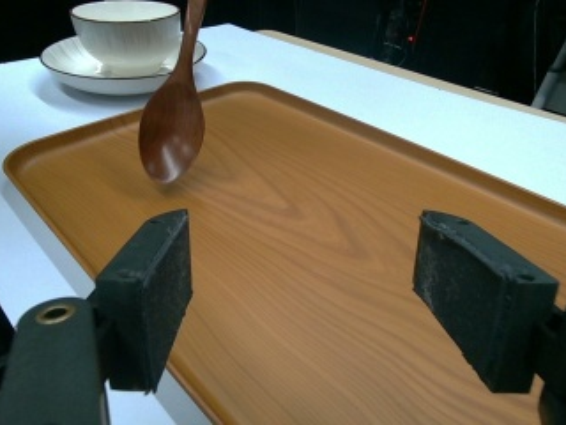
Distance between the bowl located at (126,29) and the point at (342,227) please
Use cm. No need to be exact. Approx. 30 centimeters
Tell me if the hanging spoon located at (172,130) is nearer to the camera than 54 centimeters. Yes
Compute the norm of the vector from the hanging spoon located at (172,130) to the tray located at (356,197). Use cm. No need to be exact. Approx. 14 centimeters
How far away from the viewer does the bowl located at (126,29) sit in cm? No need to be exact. Approx. 37 centimeters
